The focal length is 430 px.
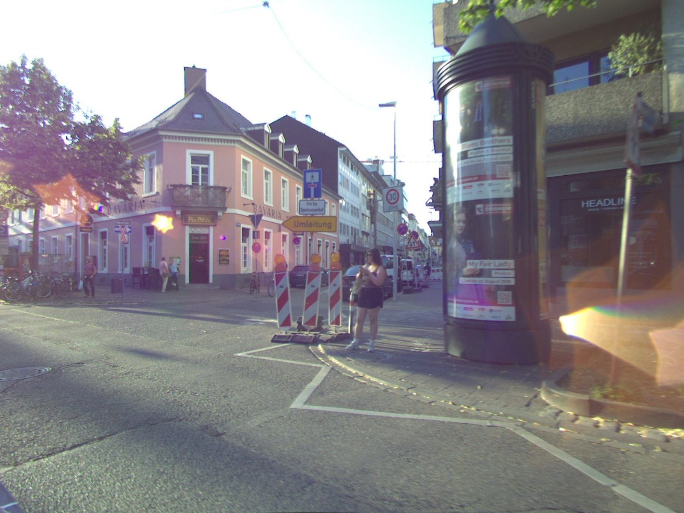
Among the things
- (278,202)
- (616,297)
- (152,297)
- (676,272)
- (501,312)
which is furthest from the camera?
(278,202)

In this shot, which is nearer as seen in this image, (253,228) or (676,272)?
(676,272)

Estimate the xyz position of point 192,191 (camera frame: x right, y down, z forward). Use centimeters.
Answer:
(-789, -331, 2196)

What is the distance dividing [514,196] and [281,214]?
2494 cm

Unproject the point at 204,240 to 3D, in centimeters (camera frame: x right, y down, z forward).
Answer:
(-760, -84, 2304)

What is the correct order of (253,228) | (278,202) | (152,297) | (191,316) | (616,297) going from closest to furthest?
(616,297)
(191,316)
(152,297)
(253,228)
(278,202)

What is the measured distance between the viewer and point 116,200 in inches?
858

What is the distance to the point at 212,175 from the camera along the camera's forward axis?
75.8ft

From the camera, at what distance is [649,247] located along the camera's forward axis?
970 cm

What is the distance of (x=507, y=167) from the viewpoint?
612 cm

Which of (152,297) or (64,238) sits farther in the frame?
(64,238)

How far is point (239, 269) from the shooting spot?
2381 centimetres

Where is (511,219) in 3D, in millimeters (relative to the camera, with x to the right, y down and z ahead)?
(2331, -498, 6085)

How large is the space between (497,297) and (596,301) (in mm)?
5441

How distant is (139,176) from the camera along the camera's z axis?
938 inches

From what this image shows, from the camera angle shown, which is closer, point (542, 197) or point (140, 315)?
point (542, 197)

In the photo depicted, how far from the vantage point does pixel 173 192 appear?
21.8 m

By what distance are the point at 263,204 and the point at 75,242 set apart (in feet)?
47.7

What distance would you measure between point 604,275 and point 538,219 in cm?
522

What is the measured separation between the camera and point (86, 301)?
700 inches

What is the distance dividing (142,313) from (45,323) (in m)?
2.88

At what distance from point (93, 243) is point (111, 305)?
1351cm

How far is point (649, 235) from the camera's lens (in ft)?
31.7
